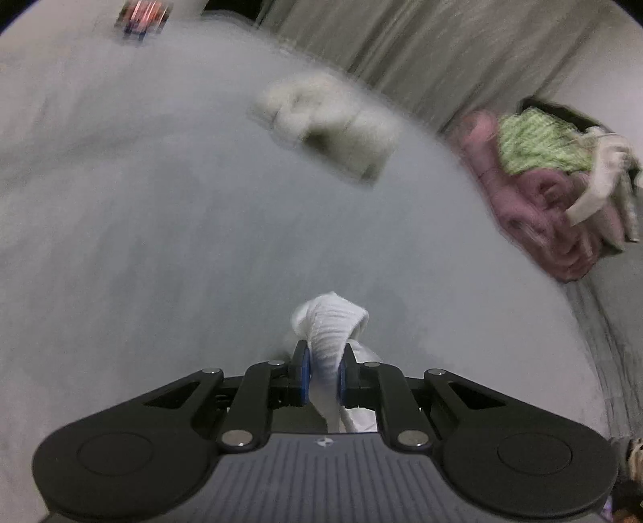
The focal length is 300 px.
If I'm looking through this camera, how far away is the blurred plush toy at pixel x=326, y=121, in inches?
=> 17.3 inches
What distance is the grey bed at pixel x=161, y=241 from the camera at, in inches?
=> 9.3 inches
What's the range from the camera to pixel x=206, y=80, in inches?
=> 18.7 inches
